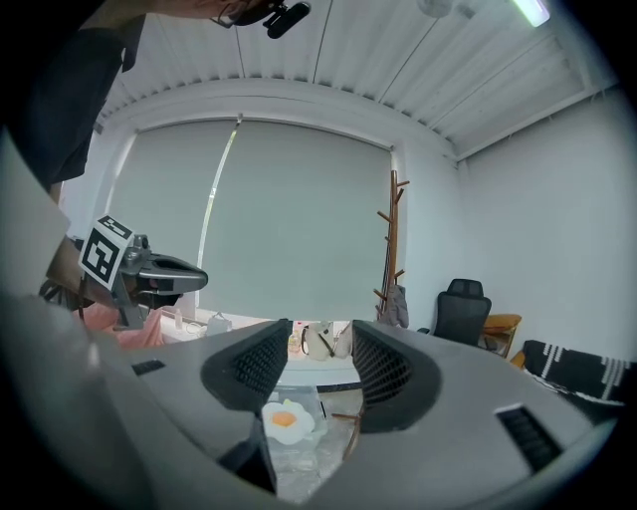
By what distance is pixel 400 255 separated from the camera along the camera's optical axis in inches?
54.66

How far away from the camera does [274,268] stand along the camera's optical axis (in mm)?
1328

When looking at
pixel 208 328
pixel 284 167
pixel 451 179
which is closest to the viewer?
pixel 208 328

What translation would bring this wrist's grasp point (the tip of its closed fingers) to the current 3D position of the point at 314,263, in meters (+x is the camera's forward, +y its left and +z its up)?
(1.294, 0.043, -0.066)

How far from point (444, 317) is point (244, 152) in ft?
9.05

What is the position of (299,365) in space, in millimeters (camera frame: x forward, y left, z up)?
(1126, 177, -1000)

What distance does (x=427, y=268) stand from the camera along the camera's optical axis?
1358 mm

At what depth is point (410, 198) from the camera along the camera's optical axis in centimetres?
136.9

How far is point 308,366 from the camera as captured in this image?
1.14 m

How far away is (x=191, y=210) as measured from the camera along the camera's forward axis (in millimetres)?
1200

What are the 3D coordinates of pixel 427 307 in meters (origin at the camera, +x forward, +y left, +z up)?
(1.338, -1.142, -0.598)

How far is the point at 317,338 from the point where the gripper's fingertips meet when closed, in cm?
136.5

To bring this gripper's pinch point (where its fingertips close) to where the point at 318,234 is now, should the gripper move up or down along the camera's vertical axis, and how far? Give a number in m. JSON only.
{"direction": "up", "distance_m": 0.207}

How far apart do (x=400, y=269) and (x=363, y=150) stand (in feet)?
4.73

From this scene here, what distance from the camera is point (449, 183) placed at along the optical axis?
1.55m

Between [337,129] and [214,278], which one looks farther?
[337,129]

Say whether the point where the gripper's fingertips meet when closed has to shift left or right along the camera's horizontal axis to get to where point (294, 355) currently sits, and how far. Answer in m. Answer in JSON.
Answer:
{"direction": "left", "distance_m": 0.219}

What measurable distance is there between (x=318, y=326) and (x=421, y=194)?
174.6 cm

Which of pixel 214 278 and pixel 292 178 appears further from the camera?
pixel 292 178

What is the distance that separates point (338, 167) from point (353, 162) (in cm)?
21.0

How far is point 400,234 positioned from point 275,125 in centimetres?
186.3

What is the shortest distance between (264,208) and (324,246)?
679 mm

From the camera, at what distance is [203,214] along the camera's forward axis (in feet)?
4.02

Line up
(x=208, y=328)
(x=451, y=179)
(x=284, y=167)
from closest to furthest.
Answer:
(x=208, y=328) → (x=284, y=167) → (x=451, y=179)

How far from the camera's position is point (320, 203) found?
57.10 inches

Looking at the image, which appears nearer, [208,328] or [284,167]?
[208,328]

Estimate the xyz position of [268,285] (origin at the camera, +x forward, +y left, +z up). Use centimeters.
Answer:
(130.7, 46.3, -31.4)
